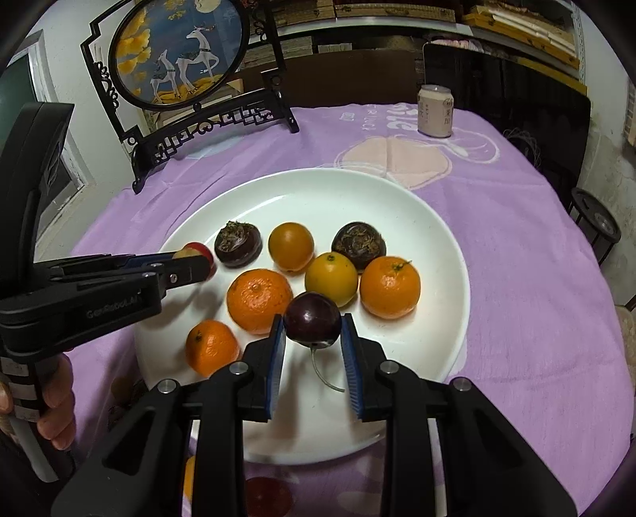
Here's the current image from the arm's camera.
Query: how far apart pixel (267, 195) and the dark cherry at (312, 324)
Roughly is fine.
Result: 7in
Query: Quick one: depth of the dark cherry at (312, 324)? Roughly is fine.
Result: 4in
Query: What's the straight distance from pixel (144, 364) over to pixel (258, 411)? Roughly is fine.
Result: 5in
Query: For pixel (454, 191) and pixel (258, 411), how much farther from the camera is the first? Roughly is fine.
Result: 7in
